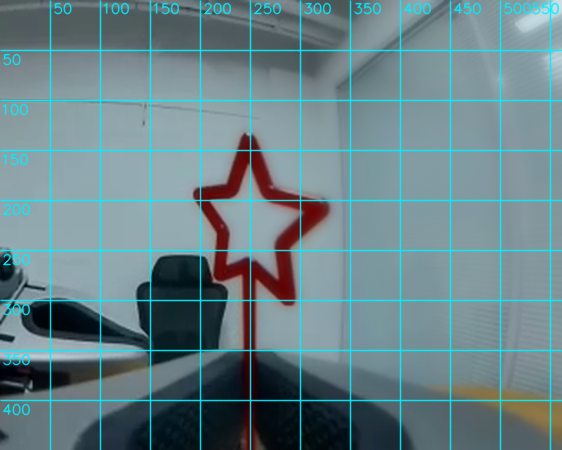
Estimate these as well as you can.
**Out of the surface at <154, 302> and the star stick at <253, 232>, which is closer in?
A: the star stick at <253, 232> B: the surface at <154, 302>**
B

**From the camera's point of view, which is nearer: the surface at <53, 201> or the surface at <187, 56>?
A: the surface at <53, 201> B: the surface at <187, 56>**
A

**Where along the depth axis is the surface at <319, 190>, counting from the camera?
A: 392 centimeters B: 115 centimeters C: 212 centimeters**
C

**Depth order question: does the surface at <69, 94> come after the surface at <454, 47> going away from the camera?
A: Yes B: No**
A

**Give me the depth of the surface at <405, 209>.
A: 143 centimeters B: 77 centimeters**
A

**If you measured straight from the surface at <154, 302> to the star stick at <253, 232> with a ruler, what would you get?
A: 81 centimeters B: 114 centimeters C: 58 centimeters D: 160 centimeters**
A

